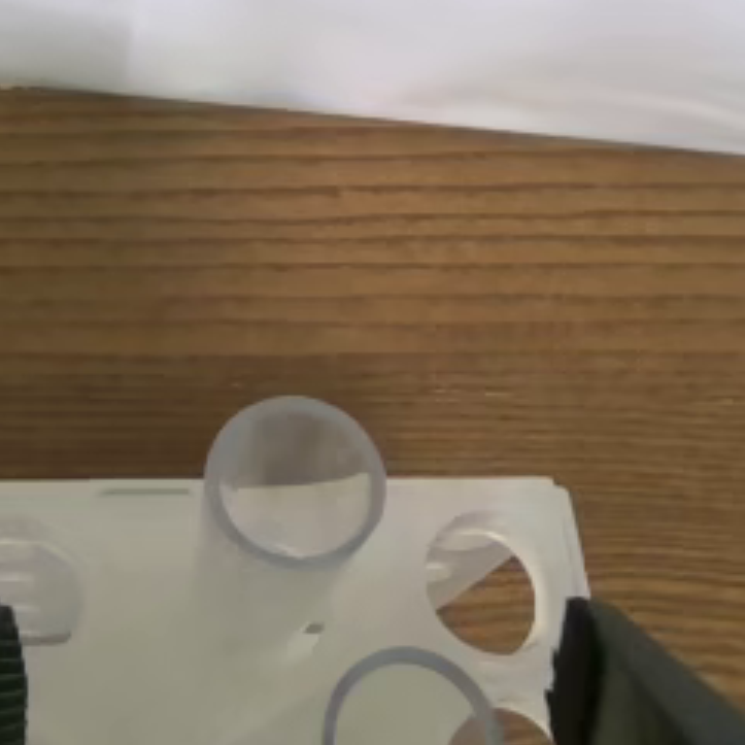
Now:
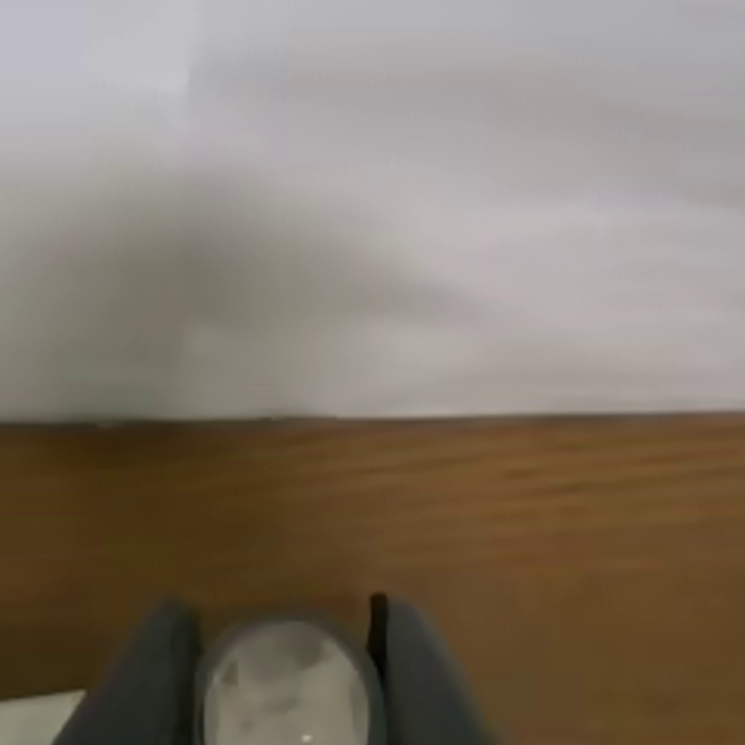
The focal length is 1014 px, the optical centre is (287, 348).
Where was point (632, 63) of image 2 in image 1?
out of view
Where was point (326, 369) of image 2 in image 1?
[345, 33]
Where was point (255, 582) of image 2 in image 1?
[223, 325]
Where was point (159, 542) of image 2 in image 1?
[84, 257]
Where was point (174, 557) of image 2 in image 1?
[106, 280]
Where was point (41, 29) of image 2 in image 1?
out of view
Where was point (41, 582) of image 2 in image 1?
out of view
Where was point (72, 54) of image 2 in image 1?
out of view
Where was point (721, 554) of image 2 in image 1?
out of view
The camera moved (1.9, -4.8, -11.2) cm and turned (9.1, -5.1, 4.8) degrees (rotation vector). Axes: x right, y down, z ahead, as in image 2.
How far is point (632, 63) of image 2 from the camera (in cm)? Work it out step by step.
Same point in image 1: out of view, so can't triangulate
Depth ≈ 27.4 cm
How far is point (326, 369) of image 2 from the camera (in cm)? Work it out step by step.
Same point in image 1: (345, 33)
Lens distortion: small
Without the rotation = (345, 33) rotated by (-9.1, 5.1, -4.8) degrees = (413, 194)
Parallax in y = 194 - 369 = -175 px
Pixels from centre = 194 - 348 = -154 px
Depth = (focal length * move down - pixels from centre * move ahead) / parallax = (1014 * (-4.8) - (-154) * (-11.2)) / (-175) = (-4867.2 - 1724.8) / (-175) = -6592 / (-175) = 37.7 cm
